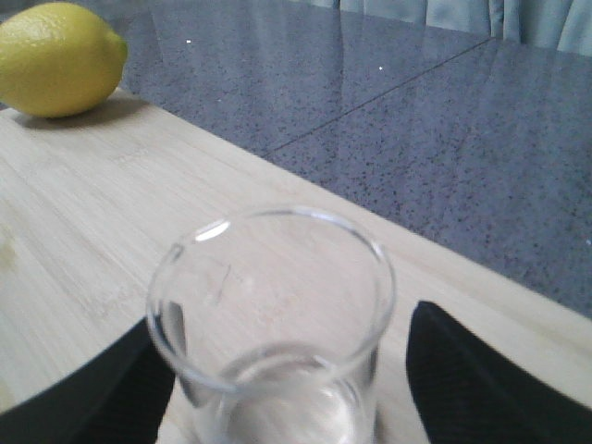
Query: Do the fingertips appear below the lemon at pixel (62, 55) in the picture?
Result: yes
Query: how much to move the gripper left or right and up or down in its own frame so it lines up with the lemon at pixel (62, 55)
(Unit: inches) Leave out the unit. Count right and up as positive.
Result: (-5.3, 2.5)
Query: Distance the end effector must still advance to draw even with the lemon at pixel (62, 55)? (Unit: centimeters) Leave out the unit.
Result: 18.1
